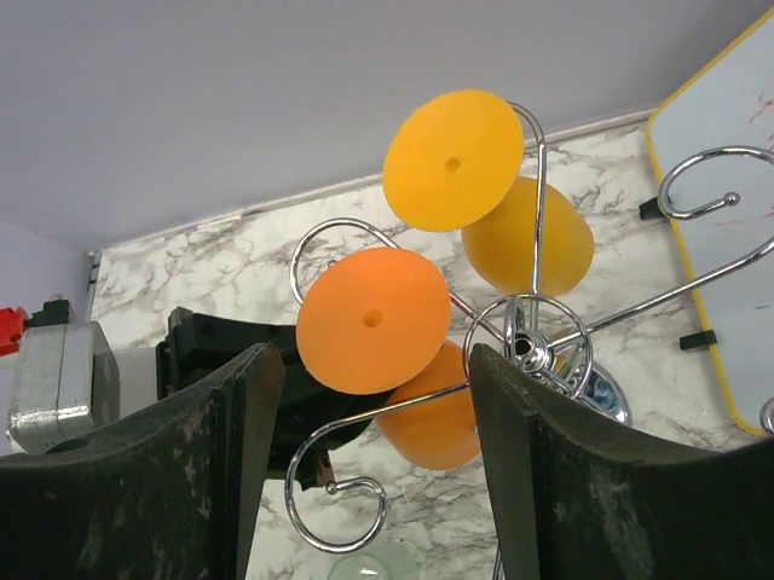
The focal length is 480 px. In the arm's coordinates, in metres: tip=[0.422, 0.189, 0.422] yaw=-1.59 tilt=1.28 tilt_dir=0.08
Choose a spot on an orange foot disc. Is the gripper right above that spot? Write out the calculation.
Orange foot disc: at (375, 317)
Going straight down, the gripper lands at: (517, 448)
Offset right in the picture: about -0.022 m
Offset up in the picture: about 0.036 m
Picture right, in the arm's axes = (cos(yaw), sin(yaw)) = (cos(-1.59), sin(-1.59)) = (-0.019, -1.000)
Picture up, in the arm's axes = (-sin(yaw), cos(yaw)) = (1.000, -0.019)
Move = offset right * picture right + offset up * picture up = -0.022 * (-0.019, -1.000) + 0.036 * (1.000, -0.019) = (0.036, 0.021) m
Goal = tip + move = (0.422, 0.189) + (0.036, 0.021) = (0.458, 0.210) m
Distance to move = sqrt(0.036^2 + 0.021^2) = 0.042 m
Lined up (within 0.02 m)? 0.042 >= 0.02, so no
